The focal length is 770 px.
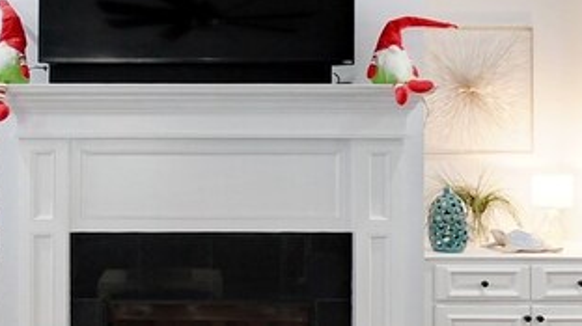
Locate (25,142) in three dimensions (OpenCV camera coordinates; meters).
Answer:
(-1.06, -0.08, 2.99)

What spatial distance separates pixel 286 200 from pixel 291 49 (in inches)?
24.0

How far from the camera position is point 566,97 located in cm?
413

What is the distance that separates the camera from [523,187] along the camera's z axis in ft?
13.4

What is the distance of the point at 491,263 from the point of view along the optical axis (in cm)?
342

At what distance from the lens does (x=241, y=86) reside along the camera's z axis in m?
3.00

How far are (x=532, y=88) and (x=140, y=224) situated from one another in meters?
2.20

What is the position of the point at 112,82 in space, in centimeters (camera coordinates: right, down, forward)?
(-73, -33, 311)

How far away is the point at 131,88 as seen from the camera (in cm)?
295

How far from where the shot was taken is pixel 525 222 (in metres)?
4.09

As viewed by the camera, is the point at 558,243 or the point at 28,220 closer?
the point at 28,220

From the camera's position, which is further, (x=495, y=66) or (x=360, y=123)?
(x=495, y=66)

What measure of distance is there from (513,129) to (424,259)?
111 cm

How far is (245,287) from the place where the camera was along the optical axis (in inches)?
125

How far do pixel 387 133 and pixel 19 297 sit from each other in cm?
162

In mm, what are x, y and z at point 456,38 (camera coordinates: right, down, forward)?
(834, -639, 4046)

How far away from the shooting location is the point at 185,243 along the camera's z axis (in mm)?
3142

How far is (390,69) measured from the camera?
301 centimetres

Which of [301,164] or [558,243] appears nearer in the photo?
[301,164]

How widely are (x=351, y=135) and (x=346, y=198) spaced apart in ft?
0.85

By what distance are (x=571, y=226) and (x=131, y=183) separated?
2268mm
